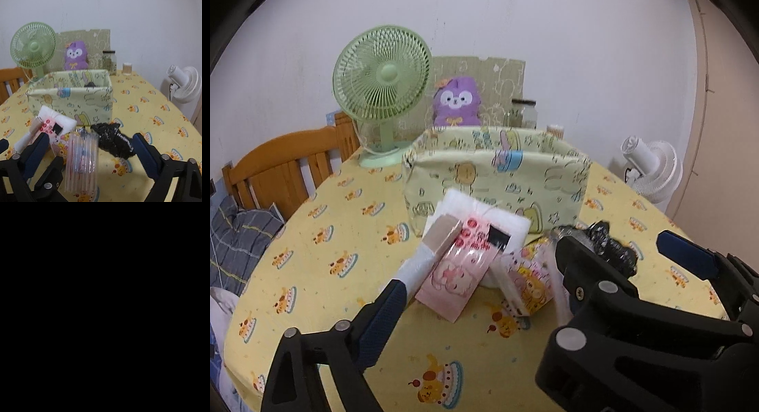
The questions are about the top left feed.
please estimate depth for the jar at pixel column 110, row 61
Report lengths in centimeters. Somewhere near 58 cm.
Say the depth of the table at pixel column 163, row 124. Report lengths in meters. Roughly 0.25 m from the viewpoint.
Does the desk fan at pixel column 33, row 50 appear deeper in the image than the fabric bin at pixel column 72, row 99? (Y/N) Y
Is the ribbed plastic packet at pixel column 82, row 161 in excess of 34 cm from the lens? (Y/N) N
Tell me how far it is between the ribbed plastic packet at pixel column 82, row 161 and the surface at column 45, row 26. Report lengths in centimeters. Approximately 50 cm.
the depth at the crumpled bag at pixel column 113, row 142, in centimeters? That's 18 cm.
